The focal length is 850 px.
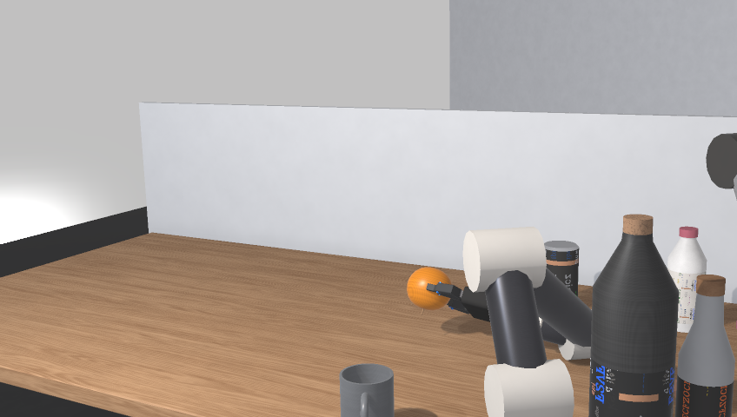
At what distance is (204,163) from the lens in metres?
2.140

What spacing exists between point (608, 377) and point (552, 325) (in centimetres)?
29.3

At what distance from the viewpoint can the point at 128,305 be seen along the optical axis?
65.14 inches

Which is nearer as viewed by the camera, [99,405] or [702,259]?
[99,405]

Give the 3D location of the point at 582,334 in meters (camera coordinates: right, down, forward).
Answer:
(0.310, 0.182, 1.233)

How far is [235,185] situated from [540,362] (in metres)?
1.275

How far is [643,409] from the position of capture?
889 millimetres

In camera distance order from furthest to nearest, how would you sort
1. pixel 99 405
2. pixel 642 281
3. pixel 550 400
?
pixel 99 405, pixel 550 400, pixel 642 281

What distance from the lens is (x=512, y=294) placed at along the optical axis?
989 mm

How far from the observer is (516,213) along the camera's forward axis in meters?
1.758

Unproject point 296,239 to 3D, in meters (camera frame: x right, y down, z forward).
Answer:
(-0.172, 0.074, 2.044)

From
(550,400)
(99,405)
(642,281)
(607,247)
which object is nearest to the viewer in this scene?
(642,281)

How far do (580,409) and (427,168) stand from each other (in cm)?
78.8

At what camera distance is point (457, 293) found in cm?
133.8

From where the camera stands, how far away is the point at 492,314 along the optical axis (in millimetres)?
999

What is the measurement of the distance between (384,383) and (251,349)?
0.400 meters

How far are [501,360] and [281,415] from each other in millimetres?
345

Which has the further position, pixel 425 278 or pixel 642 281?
pixel 425 278

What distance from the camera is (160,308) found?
162.9 centimetres

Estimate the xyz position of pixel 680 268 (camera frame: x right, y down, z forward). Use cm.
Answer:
(52.0, 9.9, 142.0)

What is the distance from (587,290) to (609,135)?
0.308 metres

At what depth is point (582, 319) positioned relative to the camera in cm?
120.6

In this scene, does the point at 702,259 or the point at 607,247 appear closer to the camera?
the point at 702,259
